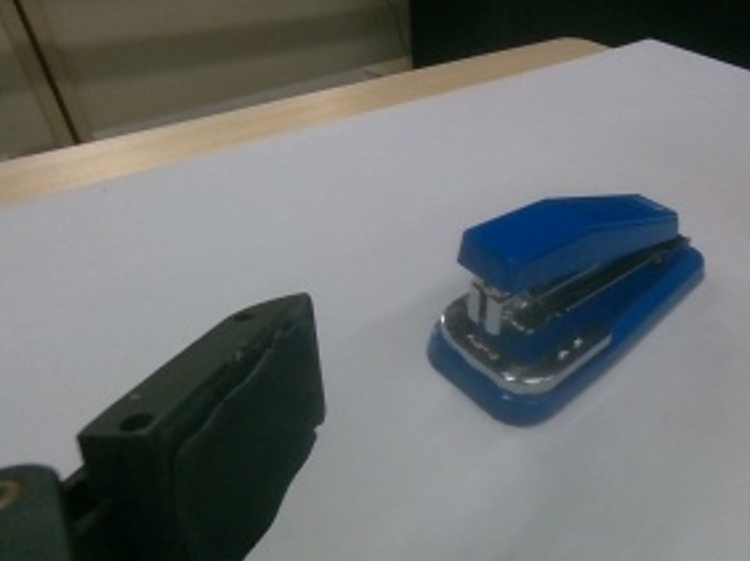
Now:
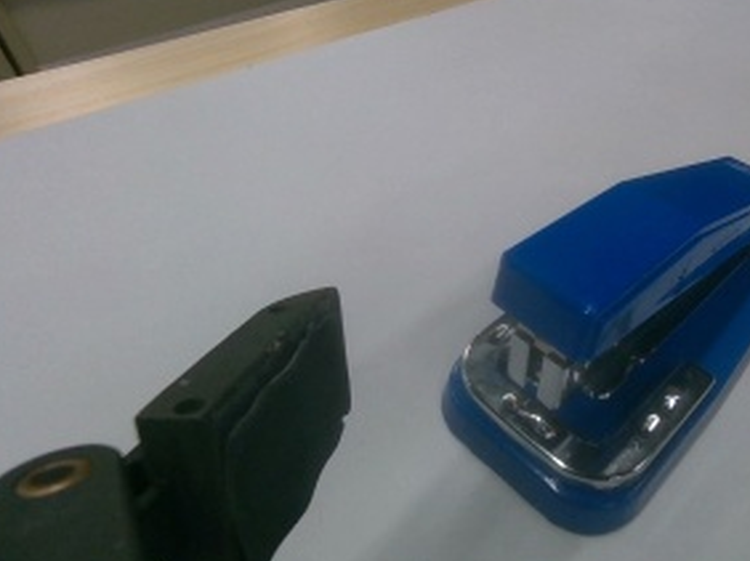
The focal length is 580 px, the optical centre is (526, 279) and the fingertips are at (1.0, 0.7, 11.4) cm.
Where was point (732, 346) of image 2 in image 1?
[630, 318]
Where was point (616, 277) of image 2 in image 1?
[530, 246]
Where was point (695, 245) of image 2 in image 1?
[588, 236]
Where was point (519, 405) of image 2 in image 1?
[475, 339]
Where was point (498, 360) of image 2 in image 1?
[463, 313]
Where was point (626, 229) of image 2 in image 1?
[542, 222]
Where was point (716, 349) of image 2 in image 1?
[619, 319]
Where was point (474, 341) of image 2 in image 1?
[447, 309]
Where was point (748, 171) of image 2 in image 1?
[648, 203]
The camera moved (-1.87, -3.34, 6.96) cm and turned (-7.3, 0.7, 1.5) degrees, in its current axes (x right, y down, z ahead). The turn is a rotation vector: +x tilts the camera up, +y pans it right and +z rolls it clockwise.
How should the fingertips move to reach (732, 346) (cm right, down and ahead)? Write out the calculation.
Match in image 1: (630, 318)
Lens distortion: small
With the camera's turn undone = (630, 318) rotated by (7.3, -0.7, -1.5) degrees = (623, 241)
Disparity in x = 623 − 732 = -109 px
Pixels from centre = 623 − 526 = 97 px
Depth = (focal length × move right − pixels from centre × move ahead) / disparity = (580 × (-1.87) − 97 × 6.96) / (-109) = (-1084.6 − 675.12) / (-109) = -1759.72 / (-109) = 16.1 cm
Right of the camera = (x − centre x) × depth / focal length = (732 − 526) × 16.1 / 580 = 5.7 cm
Down from the camera = (y − centre y) × depth / focal length = (346 − 279) × 16.1 / 580 = 1.9 cm
Offset = (right, down, depth) − fingertips = (5.7, 1.9, 16.1) − (1.0, 0.7, 11.4) = (4.7, 1.2, 4.7) cm
Between the fingers? no
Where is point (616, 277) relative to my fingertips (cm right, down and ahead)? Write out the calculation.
Match in image 1: (530, 246)
Lens distortion: small
With the camera's turn undone = (530, 246) rotated by (7.3, -0.7, -1.5) degrees = (521, 171)
Disparity in y = 171 − 277 = -106 px
Pixels from centre = 171 − 279 = -108 px
Depth = (focal length × move down − pixels from centre × move ahead) / disparity = (580 × (-3.34) − (-108) × 6.96) / (-106) = (-1937.2 − (-751.68)) / (-106) = -1185.52 / (-106) = 11.2 cm
Right of the camera = (x − centre x) × depth / focal length = (616 − 526) × 11.2 / 580 = 1.7 cm
Down from the camera = (y − centre y) × depth / focal length = (277 − 279) × 11.2 / 580 = 0.0 cm
Offset = (right, down, depth) − fingertips = (1.7, 0.0, 11.2) − (1.0, 0.7, 11.4) = (0.7, -0.7, -0.2) cm
Between the fingers? yes
